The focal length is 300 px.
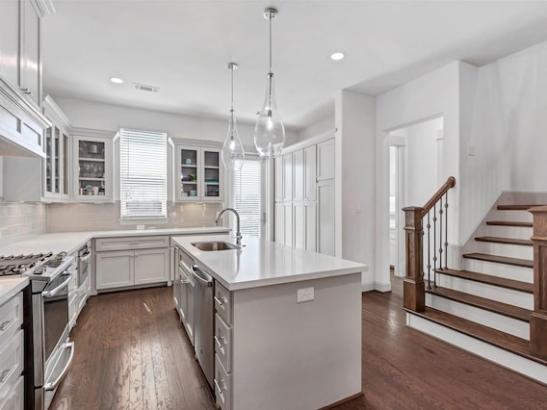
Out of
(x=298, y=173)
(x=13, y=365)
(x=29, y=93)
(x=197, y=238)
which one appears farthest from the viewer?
(x=298, y=173)

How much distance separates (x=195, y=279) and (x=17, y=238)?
2472mm

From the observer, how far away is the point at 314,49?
315cm

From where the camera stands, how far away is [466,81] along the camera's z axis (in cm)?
343

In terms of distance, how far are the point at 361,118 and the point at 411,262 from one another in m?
2.25

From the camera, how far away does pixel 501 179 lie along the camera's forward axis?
3.62m

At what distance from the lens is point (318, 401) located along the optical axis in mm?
1869

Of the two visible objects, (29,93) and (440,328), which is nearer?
(29,93)

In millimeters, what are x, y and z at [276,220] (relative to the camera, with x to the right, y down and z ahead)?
(74, 328, 6132)

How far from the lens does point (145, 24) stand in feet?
8.96

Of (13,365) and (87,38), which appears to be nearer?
(13,365)

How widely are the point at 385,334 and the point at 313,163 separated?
288cm

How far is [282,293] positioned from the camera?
1773 millimetres

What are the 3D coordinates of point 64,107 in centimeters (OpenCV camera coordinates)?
(-318, -148, 456)

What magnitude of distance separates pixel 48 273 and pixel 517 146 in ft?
15.3

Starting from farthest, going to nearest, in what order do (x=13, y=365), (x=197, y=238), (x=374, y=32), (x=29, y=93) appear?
(x=197, y=238)
(x=374, y=32)
(x=29, y=93)
(x=13, y=365)

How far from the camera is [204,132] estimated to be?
562 cm

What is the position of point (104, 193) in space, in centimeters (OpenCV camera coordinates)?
(-261, -17, 464)

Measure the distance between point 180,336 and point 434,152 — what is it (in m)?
4.69

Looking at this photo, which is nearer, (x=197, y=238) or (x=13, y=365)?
(x=13, y=365)

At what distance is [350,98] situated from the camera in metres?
4.30

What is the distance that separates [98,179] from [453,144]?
16.1 ft

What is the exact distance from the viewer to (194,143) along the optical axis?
17.1ft
